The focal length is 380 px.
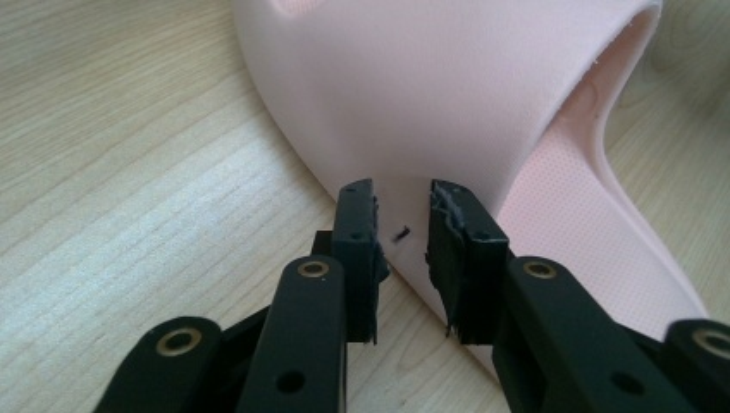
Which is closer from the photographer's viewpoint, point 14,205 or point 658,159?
point 14,205

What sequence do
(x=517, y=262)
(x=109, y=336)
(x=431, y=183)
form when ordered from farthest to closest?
(x=109, y=336), (x=431, y=183), (x=517, y=262)

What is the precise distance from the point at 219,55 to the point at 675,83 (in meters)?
0.26

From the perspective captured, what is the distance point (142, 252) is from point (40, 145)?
4.8cm

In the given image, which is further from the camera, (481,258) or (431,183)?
(431,183)

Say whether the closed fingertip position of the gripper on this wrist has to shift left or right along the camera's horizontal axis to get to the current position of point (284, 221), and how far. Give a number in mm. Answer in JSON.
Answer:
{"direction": "left", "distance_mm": 39}

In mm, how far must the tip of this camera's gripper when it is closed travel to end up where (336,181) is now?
25

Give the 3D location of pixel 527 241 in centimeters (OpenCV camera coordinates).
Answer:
(6.6, 1.4, 15.1)

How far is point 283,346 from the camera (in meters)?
0.06

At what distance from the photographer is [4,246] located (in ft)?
0.37

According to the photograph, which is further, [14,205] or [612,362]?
[14,205]

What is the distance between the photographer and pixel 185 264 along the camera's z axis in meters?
0.12

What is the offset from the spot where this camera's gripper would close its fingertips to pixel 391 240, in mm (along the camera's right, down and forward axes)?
(-1, 3, 5)

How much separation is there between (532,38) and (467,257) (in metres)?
0.05

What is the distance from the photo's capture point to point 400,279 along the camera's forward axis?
5.69 inches

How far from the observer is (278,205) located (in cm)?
13.9

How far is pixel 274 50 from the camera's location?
4.31 inches

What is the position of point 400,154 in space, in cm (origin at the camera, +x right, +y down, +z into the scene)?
(0.9, -1.3, 9.5)

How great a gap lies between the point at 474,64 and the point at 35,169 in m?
0.14

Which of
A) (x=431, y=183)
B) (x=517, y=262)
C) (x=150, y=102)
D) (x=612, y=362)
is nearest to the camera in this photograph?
(x=612, y=362)

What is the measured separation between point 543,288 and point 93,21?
17.1 cm

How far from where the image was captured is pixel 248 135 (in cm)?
14.3

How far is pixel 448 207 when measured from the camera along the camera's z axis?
84mm

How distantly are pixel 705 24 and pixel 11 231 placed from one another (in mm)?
388

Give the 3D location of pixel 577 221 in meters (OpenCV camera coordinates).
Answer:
(0.079, 0.005, 0.138)

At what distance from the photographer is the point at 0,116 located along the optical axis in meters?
0.12

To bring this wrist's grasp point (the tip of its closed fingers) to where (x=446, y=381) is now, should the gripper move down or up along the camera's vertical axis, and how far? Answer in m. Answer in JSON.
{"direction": "down", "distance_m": 0.058}
